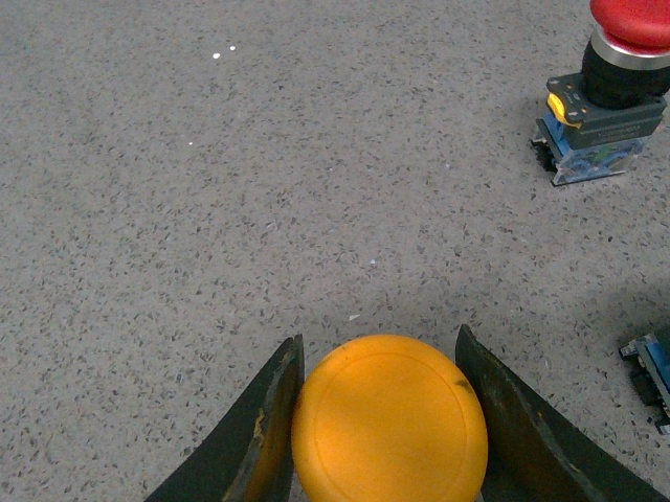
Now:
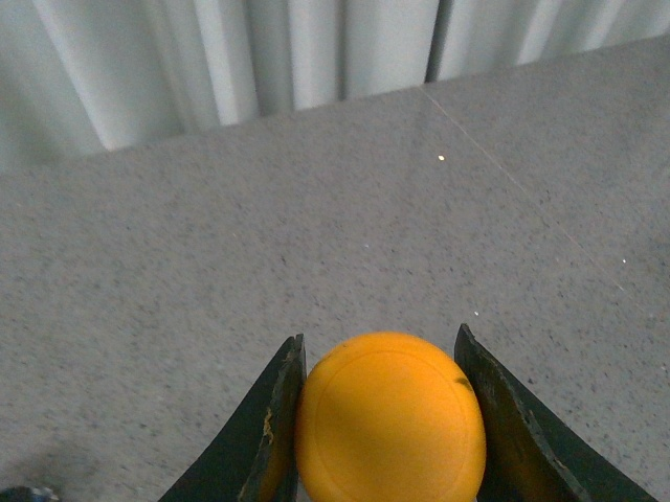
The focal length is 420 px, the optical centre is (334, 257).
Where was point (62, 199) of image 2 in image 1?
out of view
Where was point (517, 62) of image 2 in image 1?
out of view
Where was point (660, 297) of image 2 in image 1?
out of view
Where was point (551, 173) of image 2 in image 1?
out of view
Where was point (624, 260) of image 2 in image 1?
out of view
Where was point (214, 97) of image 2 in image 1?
out of view
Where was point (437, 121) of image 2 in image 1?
out of view
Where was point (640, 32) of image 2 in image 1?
out of view
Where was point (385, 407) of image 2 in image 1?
moved
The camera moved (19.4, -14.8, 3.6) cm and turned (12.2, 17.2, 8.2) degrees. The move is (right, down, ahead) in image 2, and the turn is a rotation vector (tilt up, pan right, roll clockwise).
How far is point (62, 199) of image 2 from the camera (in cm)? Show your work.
In image 1: out of view, so can't triangulate
Depth by eye ≈ 35.3 cm
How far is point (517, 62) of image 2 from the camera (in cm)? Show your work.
In image 1: out of view, so can't triangulate
Depth by eye ≈ 52.5 cm
